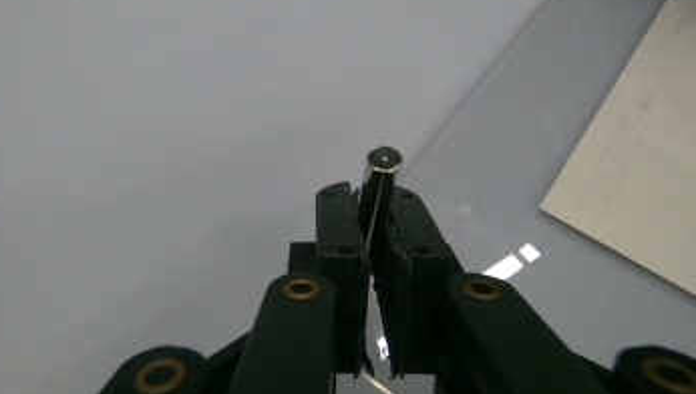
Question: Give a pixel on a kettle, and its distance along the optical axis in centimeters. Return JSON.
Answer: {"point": null, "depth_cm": null}

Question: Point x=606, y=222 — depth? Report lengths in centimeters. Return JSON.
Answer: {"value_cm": 15.4}

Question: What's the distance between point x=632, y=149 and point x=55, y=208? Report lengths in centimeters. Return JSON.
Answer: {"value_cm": 21.5}

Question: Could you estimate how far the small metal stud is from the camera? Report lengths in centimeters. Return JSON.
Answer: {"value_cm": 8.3}

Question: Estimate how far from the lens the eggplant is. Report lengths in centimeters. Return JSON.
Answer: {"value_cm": null}

